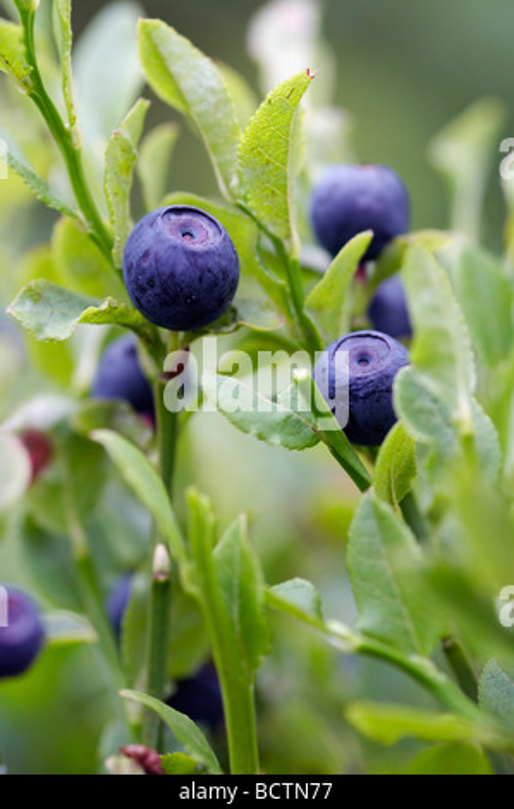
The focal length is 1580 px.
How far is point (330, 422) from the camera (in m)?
0.108
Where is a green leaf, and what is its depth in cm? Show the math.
Pixel: (439, 336)
Opposite edges: (416, 245), (465, 432)
Apparent size = √((465 − 416)² + (432 − 245)²) = 193 px
True size ≈ 1.2 cm
Distance = focal length × true size / apparent size = 1580 × 1.2 / 193 = 9.8 cm
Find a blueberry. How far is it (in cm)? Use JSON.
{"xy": [181, 267], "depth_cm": 11.2}
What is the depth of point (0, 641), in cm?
13.9
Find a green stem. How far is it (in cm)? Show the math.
Pixel: (160, 577)
Opposite edges: (153, 746), (164, 381)
Apparent size = √((164 − 153)² + (746 − 381)²) = 365 px
True size ≈ 2.8 cm
Distance = focal length × true size / apparent size = 1580 × 2.8 / 365 = 12.1 cm
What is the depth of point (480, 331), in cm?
13.3
